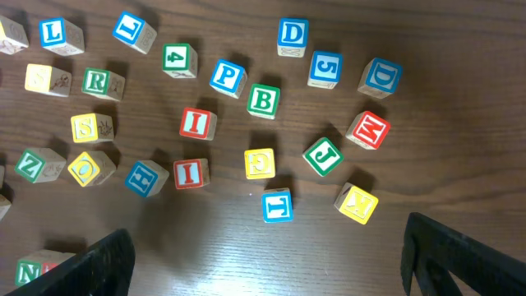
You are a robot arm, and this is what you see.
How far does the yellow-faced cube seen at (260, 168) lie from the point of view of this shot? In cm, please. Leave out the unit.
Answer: 27.8
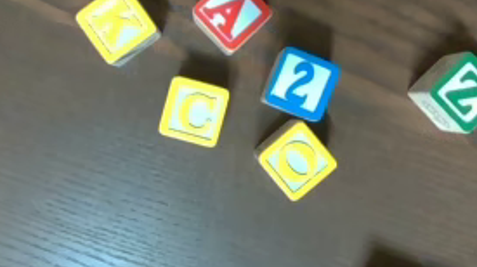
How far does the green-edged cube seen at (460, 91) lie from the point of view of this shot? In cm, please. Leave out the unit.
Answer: 27.8
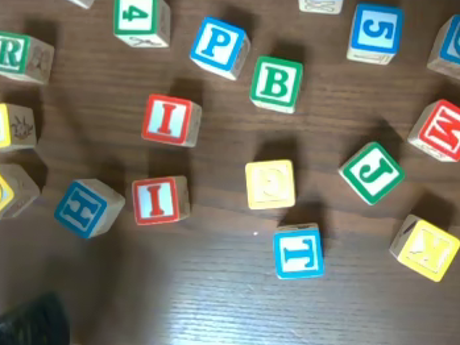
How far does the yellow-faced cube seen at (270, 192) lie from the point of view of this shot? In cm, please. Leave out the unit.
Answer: 27.8
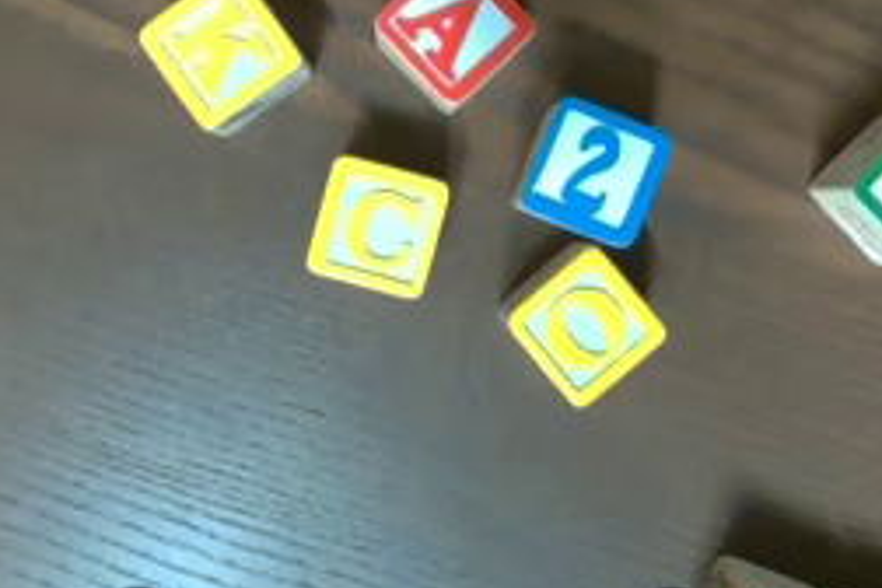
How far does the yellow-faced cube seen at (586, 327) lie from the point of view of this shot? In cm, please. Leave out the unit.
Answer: 28.1
